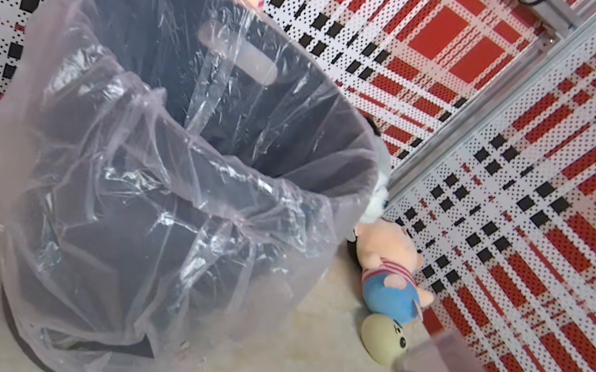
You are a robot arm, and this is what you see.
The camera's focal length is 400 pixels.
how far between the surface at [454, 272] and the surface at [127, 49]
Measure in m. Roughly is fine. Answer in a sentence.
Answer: The real-world distance between the surface at [454, 272] and the surface at [127, 49] is approximately 0.75m.
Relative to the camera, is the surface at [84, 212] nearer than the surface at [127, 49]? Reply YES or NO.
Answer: YES
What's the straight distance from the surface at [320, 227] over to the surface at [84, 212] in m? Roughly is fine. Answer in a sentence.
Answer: The actual distance between the surface at [320, 227] and the surface at [84, 212] is close to 0.12m.
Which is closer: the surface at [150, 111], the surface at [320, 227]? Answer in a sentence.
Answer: Of the two, the surface at [150, 111] and the surface at [320, 227], the one nearest the camera is the surface at [150, 111].
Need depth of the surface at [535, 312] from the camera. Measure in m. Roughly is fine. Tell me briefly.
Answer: The depth of the surface at [535, 312] is 0.77m.
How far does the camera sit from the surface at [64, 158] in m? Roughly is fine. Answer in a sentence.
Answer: The distance from the camera to the surface at [64, 158] is 0.18m.
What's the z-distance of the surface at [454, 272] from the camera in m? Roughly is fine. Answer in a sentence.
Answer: The estimated depth of the surface at [454, 272] from the camera is 0.87m.
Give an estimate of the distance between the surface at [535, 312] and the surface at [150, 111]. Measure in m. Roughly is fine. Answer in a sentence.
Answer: A string stretched from the surface at [535, 312] to the surface at [150, 111] would measure 0.77m.
